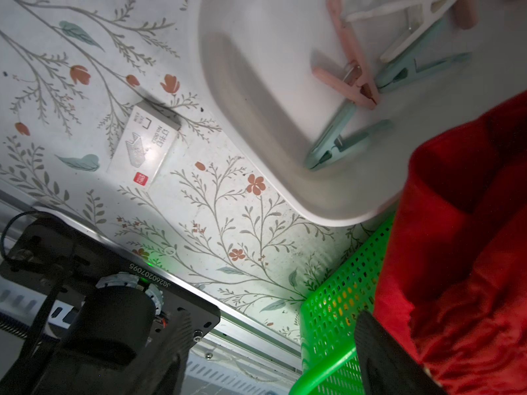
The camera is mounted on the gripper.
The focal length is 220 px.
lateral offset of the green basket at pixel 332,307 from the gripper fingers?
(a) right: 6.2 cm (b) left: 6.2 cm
(a) right: 6.2 cm
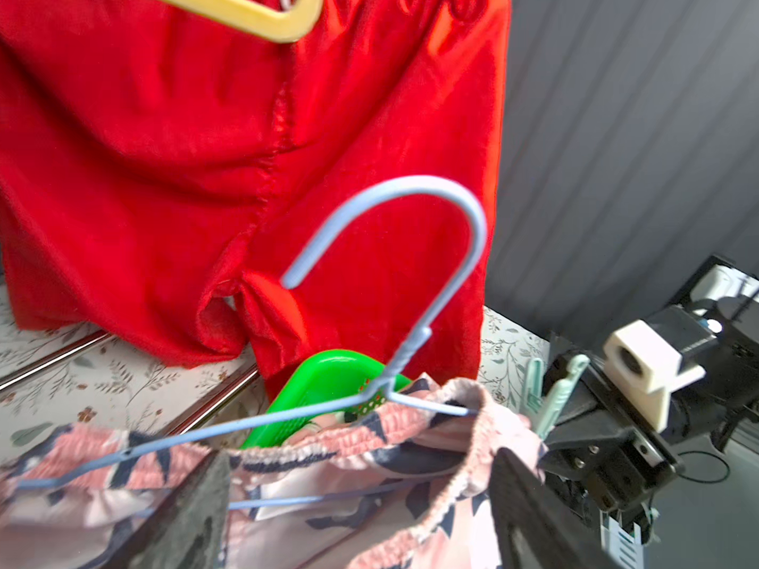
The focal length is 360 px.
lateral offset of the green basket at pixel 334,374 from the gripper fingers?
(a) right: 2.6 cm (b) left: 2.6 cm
(b) left: 2.6 cm
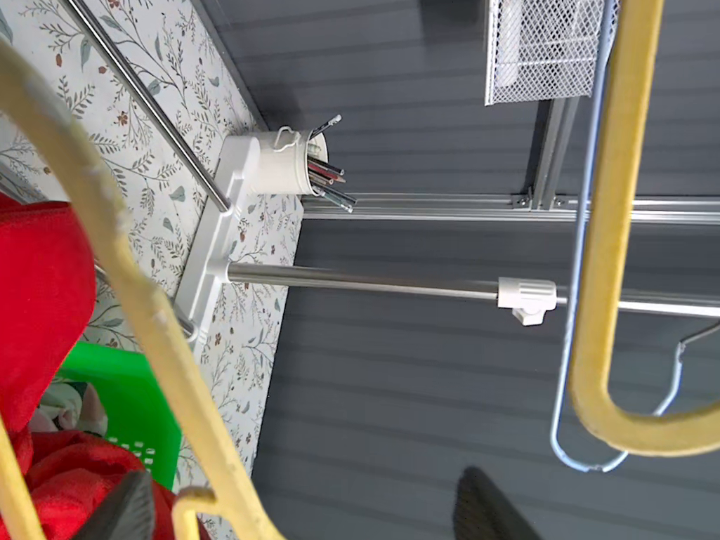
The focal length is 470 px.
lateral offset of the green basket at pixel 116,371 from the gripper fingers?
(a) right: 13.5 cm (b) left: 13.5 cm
(b) left: 13.5 cm
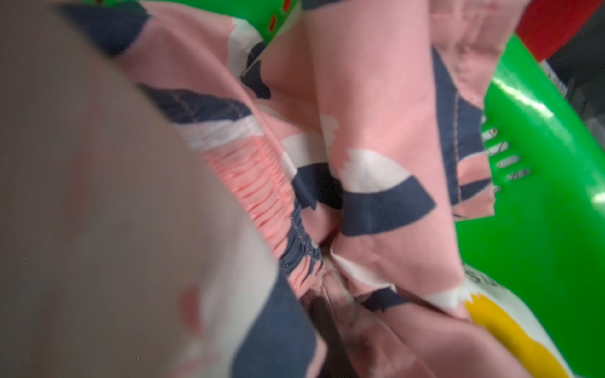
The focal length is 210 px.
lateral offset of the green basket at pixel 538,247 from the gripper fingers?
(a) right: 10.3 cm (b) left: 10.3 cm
(a) right: 10.3 cm
